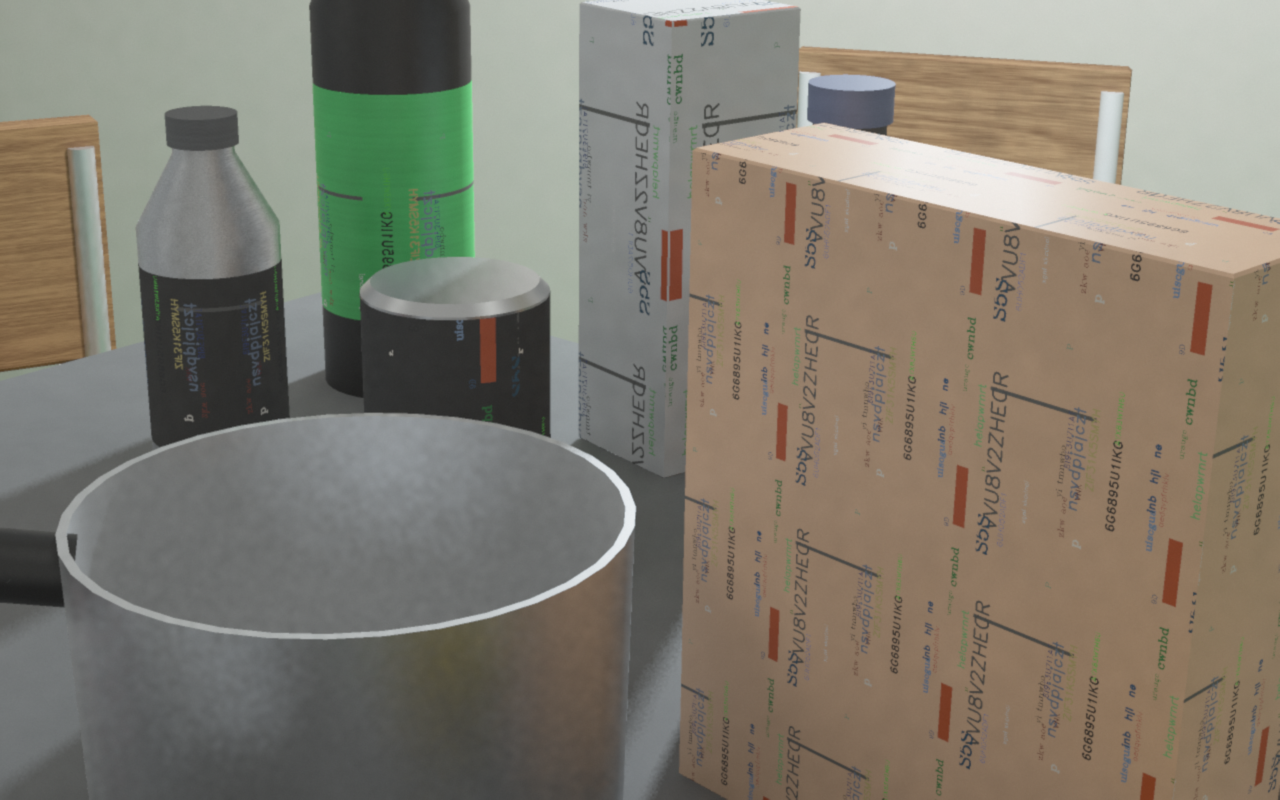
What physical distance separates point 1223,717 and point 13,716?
1.293ft

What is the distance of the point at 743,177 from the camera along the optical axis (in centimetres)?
54.8

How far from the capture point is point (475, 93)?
322.4 cm

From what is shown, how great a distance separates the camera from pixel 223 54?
3.336 m

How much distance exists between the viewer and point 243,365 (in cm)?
83.5

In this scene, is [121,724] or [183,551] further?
[183,551]

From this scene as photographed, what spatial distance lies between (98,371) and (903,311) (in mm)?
589

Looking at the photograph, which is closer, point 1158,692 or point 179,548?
point 1158,692

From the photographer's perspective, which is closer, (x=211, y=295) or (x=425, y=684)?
(x=425, y=684)

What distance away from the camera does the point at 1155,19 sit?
287.4 cm

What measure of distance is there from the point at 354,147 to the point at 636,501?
22.3 cm

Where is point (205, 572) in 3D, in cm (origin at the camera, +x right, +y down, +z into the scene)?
(-14.5, 5.7, 65.4)

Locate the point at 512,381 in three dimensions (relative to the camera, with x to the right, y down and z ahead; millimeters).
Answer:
(-49, -7, 750)

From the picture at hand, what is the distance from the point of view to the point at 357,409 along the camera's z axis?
946 mm

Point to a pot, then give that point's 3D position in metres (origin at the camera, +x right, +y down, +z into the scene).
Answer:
(336, 567), at (-0.105, 0.058, 0.678)

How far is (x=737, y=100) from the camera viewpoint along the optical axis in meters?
0.832

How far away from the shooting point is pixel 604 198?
859 millimetres

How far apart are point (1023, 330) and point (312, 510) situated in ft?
0.920
